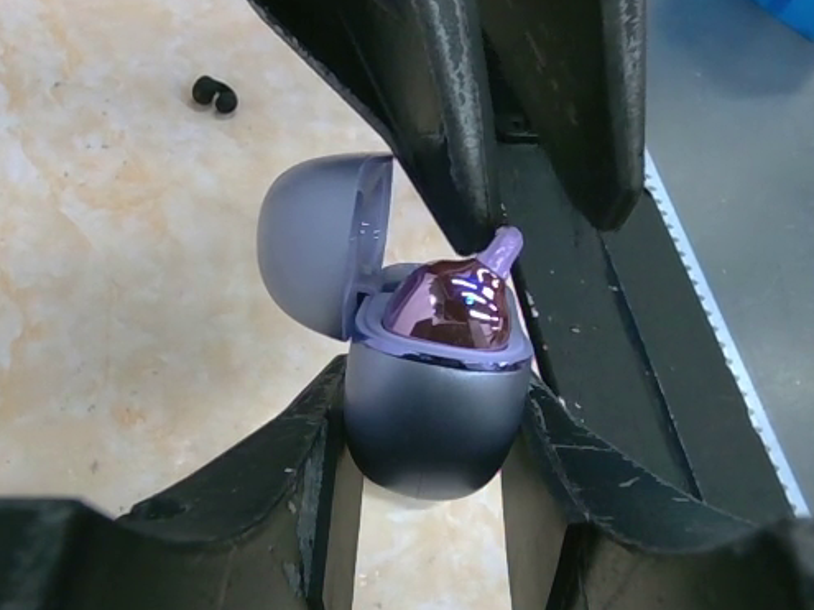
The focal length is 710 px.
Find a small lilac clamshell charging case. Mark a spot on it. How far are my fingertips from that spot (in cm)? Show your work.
Where the fingertips would meet: pixel (429, 380), depth ≈ 14.9 cm
Small lilac clamshell charging case: pixel (434, 393), depth ≈ 9.4 cm
Ahead = object depth - fingertip depth = 9.4 - 14.9 = -5.5 cm
Right of the fingertips ≈ 0.1 cm
Down from the fingertips ≈ -0.5 cm
Straight-line distance = √(ahead² + right² + down²) = √((-5.5)² + 0.1² + (-0.5)²) = 5.5 cm
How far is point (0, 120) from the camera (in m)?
0.379
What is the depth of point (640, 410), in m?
0.391
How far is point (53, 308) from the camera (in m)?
0.332
